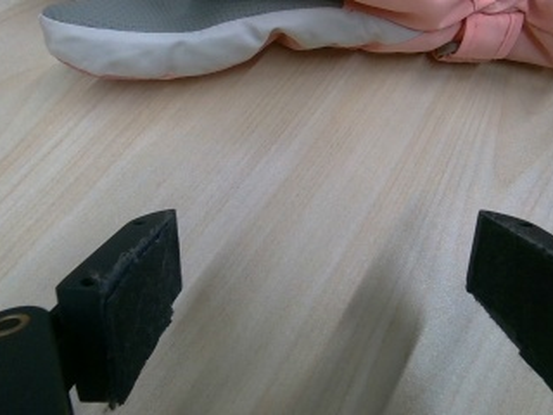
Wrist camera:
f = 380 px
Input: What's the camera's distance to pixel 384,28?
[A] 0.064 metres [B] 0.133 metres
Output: B
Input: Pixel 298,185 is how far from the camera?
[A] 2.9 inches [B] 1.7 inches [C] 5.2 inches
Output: C
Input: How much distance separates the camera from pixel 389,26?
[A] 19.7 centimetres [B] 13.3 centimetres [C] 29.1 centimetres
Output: B
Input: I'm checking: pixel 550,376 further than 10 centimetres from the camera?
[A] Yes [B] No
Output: B
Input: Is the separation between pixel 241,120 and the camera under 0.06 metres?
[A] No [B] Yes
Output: A
